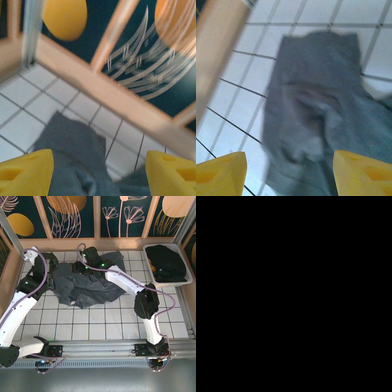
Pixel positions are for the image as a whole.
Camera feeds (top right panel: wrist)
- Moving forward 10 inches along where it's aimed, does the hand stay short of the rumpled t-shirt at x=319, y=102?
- Nope
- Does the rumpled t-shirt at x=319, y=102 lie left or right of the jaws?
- Right
